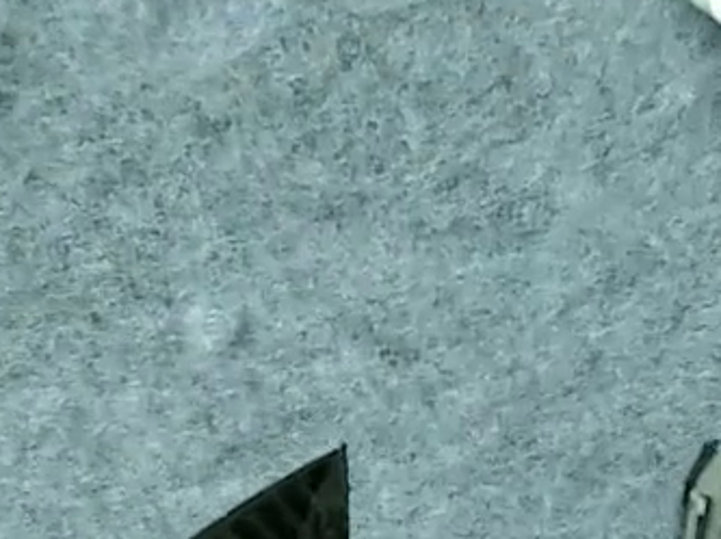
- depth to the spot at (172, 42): 160 millimeters
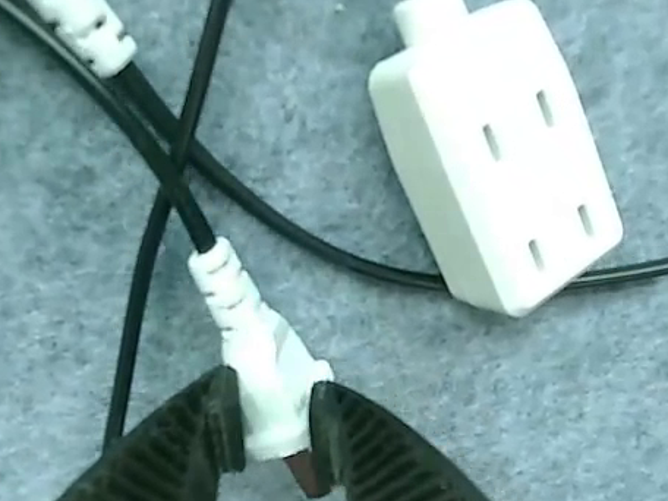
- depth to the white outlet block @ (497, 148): 112 millimeters
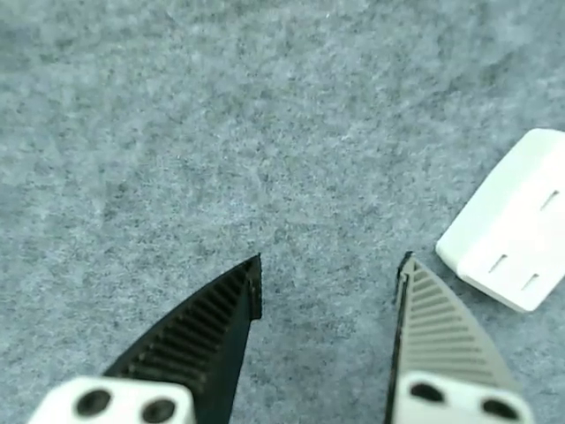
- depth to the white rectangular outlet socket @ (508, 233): 112 millimeters
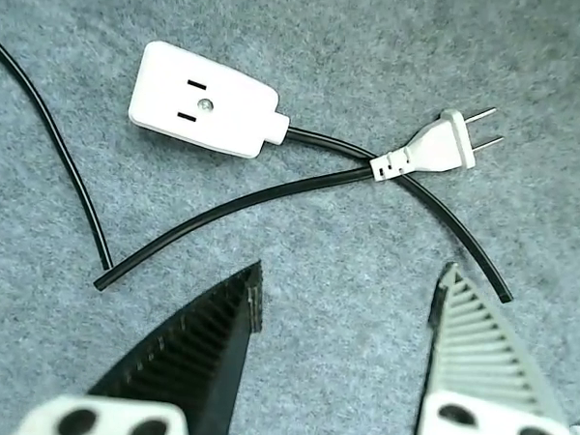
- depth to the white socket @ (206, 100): 153 millimeters
